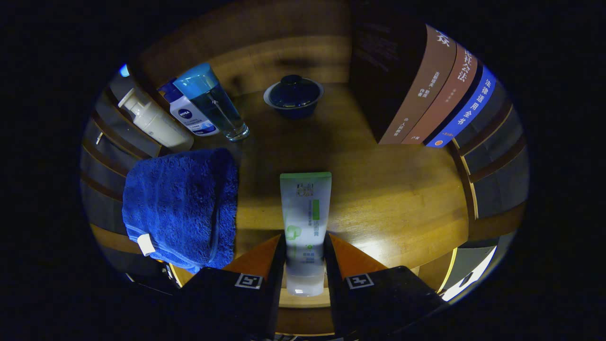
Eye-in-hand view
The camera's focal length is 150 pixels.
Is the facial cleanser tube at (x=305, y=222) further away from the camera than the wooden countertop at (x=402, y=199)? no
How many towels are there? Just one
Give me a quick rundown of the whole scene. A gripper is at a wooden surface with a white and green tube between its jaws. A blue towel and some toiletry bottles are on the left, a small dark blue lidded bowl is at the back, and thick books stand on the right. The fisheye view is black around the edges.
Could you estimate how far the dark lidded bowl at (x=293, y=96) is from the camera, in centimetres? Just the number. 15.5
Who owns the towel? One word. Unknown
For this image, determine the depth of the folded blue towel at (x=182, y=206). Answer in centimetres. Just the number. 10.7
